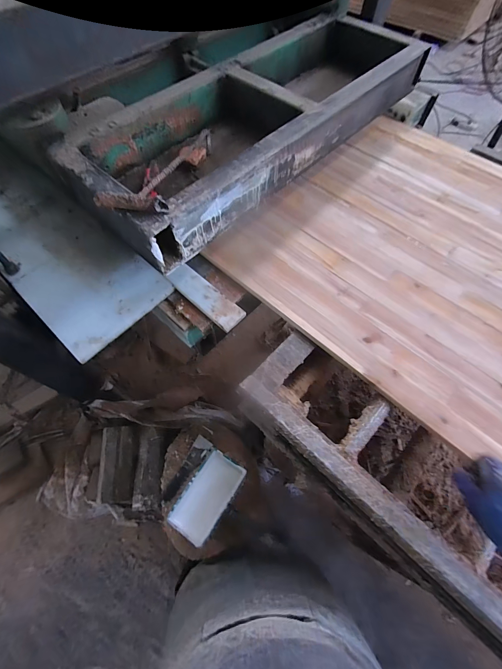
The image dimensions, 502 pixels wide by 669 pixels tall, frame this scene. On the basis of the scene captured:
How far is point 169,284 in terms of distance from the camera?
0.697 metres

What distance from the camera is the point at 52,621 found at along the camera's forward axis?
3.519 ft

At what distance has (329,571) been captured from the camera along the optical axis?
1141 millimetres

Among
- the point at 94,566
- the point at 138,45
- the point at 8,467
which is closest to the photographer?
the point at 138,45

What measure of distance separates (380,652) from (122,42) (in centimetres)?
187.6

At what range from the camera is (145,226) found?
49.7 cm

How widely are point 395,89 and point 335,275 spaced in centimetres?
65.1

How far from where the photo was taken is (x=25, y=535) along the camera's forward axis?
3.999 feet

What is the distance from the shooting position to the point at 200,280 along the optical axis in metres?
0.703

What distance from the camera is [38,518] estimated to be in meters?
1.215

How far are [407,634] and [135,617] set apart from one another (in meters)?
0.986

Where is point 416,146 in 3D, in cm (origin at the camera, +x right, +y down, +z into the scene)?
(56.8, -64.6, 101.8)

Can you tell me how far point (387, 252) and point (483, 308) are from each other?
9.64 inches

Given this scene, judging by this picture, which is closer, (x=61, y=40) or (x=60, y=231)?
(x=61, y=40)

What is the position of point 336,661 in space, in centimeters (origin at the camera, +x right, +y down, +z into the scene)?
(8.4, 32.1, 29.1)

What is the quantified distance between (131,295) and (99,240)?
0.195 metres

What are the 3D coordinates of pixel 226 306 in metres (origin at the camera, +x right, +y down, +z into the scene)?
(-0.056, -0.062, 0.667)

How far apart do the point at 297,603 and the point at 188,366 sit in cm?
115.7

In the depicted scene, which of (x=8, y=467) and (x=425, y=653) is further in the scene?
(x=8, y=467)

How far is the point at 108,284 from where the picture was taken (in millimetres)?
692

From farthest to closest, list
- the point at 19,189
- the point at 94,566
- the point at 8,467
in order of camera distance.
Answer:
the point at 8,467, the point at 94,566, the point at 19,189

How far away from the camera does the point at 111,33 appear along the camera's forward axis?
1.660 feet

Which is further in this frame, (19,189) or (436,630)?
(436,630)
